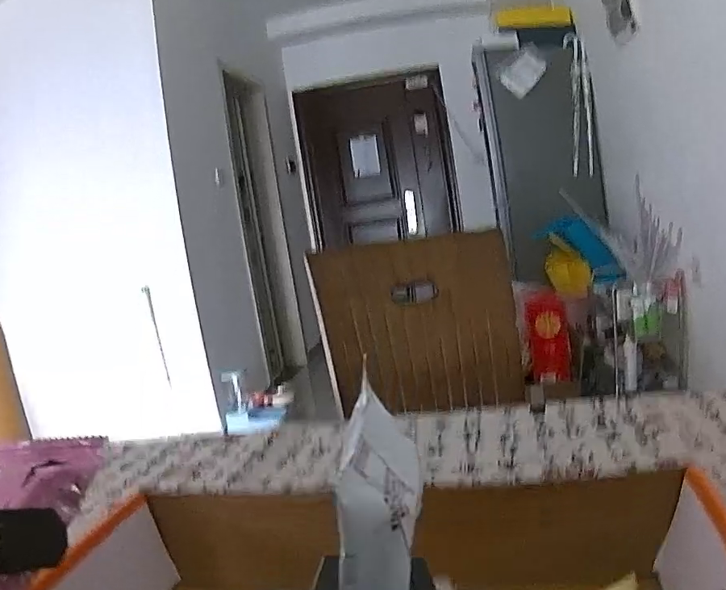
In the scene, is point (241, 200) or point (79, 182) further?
point (241, 200)

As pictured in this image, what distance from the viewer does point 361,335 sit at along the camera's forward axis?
1130 mm

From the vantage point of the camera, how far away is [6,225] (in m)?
2.819

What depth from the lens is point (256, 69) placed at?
4.050 meters

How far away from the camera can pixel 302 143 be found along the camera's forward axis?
15.568 ft

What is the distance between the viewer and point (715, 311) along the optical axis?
153.6 centimetres

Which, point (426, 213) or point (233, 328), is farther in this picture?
point (426, 213)

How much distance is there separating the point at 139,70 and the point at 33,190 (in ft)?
2.694

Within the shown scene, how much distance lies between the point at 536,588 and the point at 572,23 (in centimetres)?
314.7

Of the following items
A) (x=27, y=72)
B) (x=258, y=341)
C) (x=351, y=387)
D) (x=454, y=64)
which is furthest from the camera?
(x=454, y=64)

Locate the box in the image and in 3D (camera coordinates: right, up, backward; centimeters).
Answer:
(686,550), at (15.9, -11.6, -24.2)

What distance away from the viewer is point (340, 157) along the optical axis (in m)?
4.723

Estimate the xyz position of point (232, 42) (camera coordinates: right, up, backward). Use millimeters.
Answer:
(-830, 1686, -3632)

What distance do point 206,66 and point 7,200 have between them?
4.279 ft

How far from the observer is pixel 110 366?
283.1cm

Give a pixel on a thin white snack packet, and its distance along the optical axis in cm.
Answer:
(377,494), 9.9 cm

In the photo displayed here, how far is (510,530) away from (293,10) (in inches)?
182.83

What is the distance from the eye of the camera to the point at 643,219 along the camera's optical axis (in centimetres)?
219.3

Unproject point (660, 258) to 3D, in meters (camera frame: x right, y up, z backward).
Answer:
(1.087, 0.179, -2.038)

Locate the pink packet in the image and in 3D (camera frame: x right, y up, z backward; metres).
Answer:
[37,474], at (-0.103, -0.051, -0.163)
